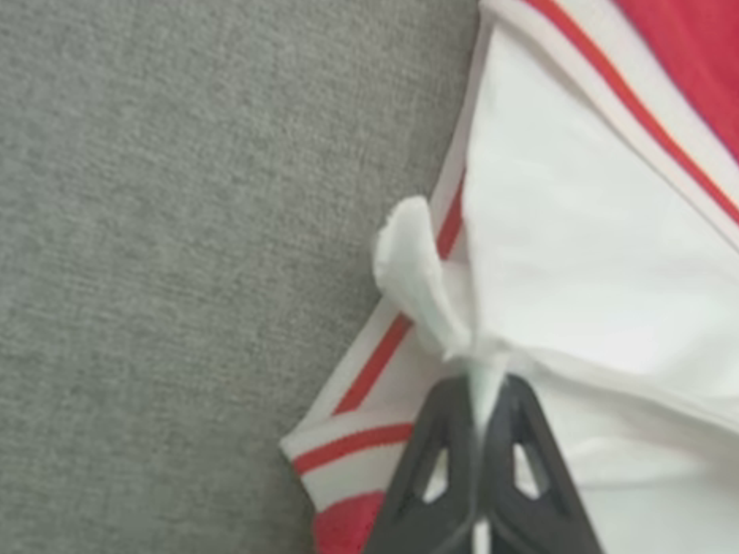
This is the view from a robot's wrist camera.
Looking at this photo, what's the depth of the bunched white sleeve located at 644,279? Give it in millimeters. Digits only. 155
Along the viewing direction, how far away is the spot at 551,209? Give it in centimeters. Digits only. 15.2
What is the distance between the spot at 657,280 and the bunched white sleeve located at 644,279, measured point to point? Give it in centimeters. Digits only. 0.3
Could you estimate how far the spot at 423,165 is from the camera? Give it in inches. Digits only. 6.2
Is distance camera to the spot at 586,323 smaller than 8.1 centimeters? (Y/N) N
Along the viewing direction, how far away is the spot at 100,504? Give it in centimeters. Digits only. 13.0
